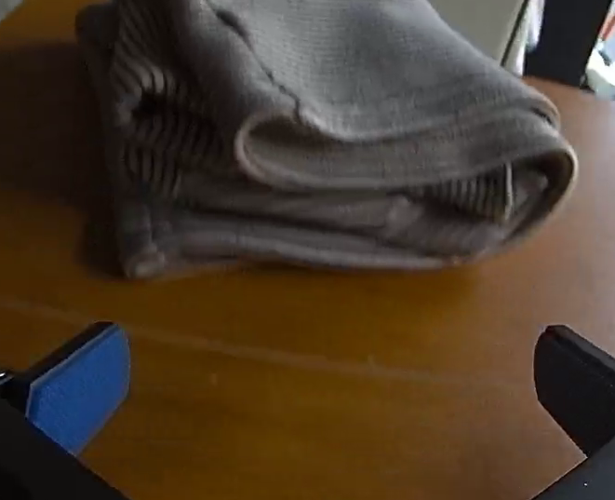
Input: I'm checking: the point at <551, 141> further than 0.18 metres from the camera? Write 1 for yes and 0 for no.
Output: 1
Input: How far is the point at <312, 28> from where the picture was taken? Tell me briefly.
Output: Estimated at 0.248 metres.
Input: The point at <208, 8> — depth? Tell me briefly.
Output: Roughly 0.220 metres from the viewpoint.
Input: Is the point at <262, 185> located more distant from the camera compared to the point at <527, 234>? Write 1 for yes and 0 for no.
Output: 0
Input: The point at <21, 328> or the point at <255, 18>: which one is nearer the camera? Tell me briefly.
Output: The point at <21, 328> sits closer.
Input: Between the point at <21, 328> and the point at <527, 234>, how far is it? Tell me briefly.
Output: It's about 0.184 metres.
